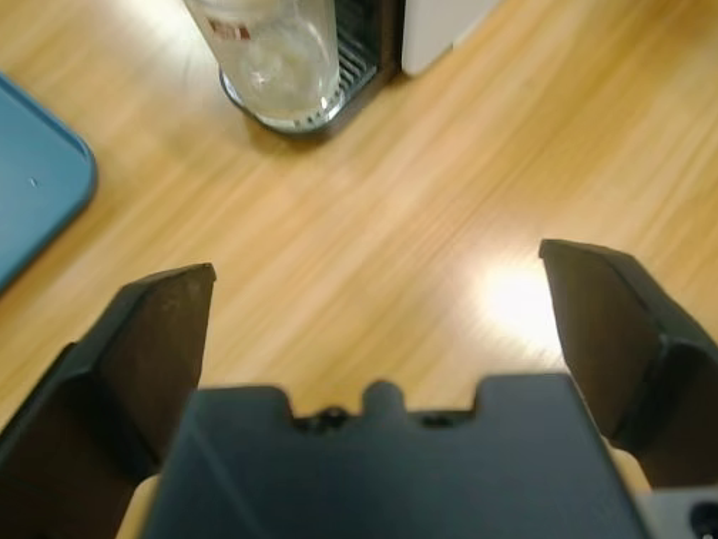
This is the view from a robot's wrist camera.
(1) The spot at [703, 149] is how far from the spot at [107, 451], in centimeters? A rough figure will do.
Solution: 36
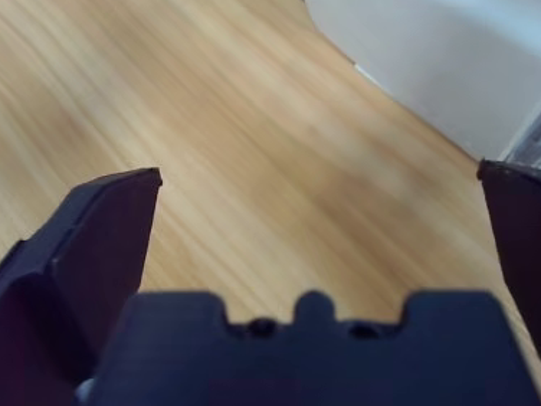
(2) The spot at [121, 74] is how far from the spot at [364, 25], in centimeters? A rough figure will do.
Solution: 22
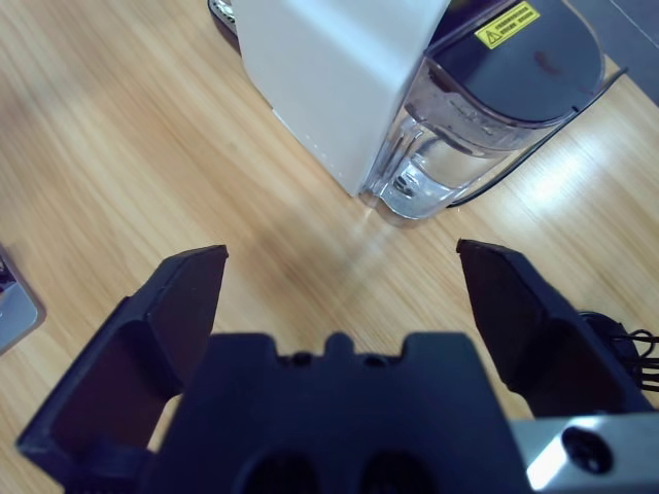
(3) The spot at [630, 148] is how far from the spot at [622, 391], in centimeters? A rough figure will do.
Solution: 46
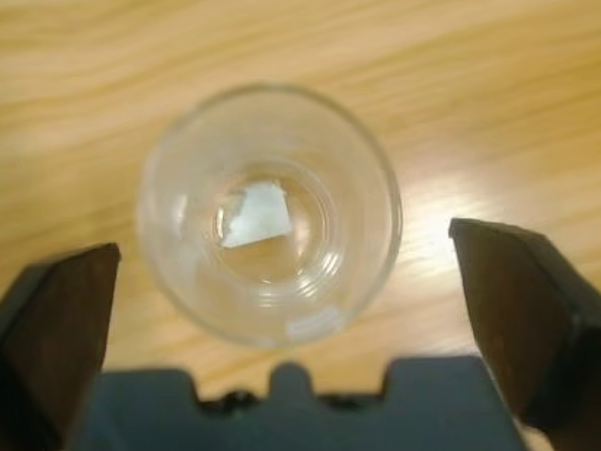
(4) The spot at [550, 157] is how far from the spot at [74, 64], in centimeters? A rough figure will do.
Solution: 23
